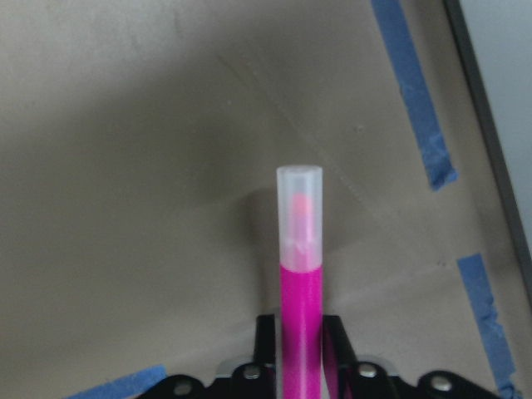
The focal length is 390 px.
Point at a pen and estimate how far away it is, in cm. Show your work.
Pixel: (298, 182)
Endpoints: (281, 282), (321, 282)
Size in pixels = 321 − 281 = 40 px
Real size ≈ 1.5 cm
Depth = focal length × real size ÷ size in pixels = 390 × 1.5 ÷ 40 = 14.6 cm
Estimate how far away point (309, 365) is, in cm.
15.2
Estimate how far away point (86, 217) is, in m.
0.155
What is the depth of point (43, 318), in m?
0.164
